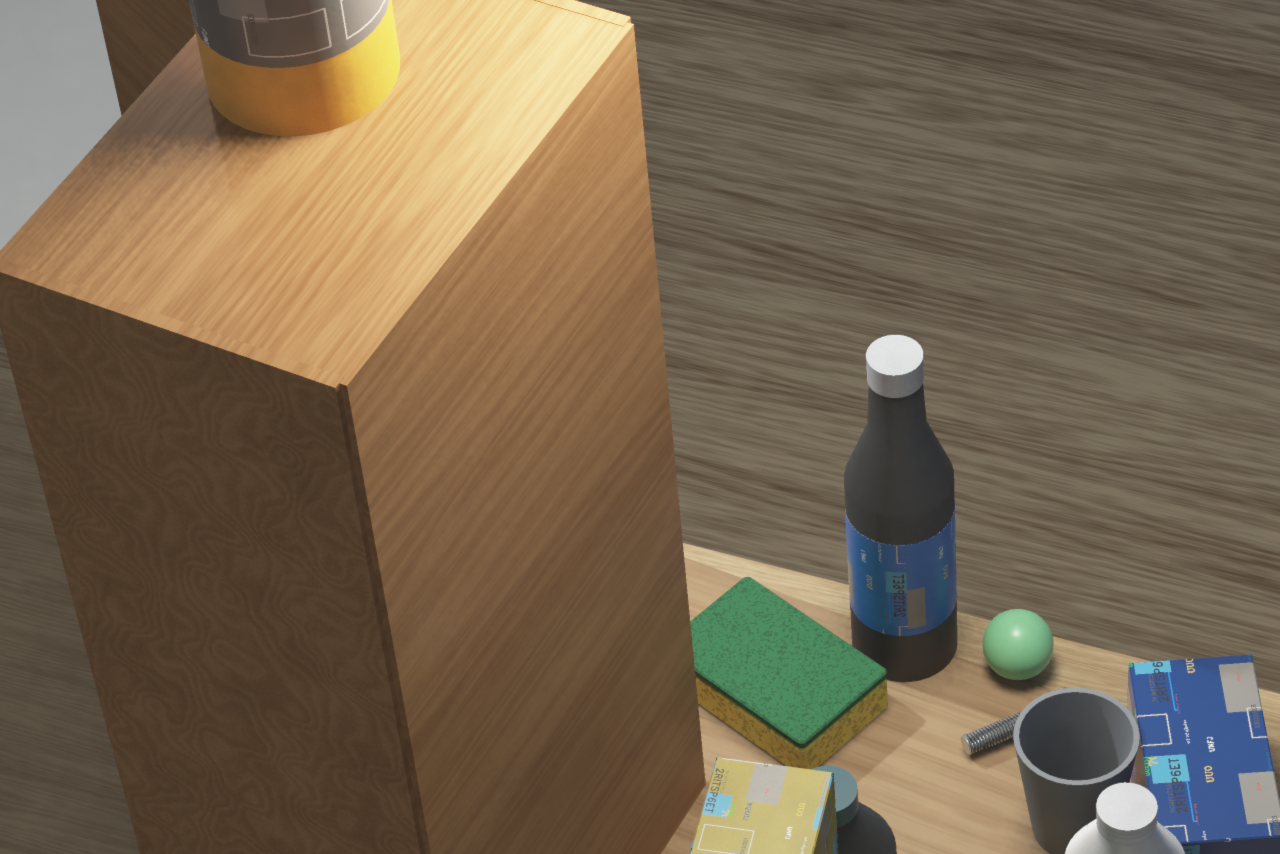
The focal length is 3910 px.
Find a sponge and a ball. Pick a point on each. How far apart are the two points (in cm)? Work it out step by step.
Sponge: pixel (782, 676), depth ≈ 216.7 cm
Ball: pixel (1017, 644), depth ≈ 216.6 cm
Gap across the image ≈ 13.1 cm
Depth gap = 216.7 - 216.6 = 0.1 cm
Total distance = sqrt(gap across the image^2 + depth gap^2) = sqrt(13.1^2 + 0.1^2) = 13.1 cm
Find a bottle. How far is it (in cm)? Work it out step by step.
Pixel: (901, 523)
Edges: (845, 509), (954, 507)
Span in pixels = sqrt((954 - 845)^2 + (509 - 507)^2) = 109 px
True span ≈ 5.9 cm
Distance from the camera = focal length * true span / span in pixels = 3910 * 5.9 / 109 = 211.6 cm
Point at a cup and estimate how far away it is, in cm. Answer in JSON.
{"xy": [1071, 759], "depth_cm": 211.6}
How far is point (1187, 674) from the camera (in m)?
2.09
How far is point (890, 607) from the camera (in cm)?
215.5
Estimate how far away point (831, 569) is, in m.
3.47
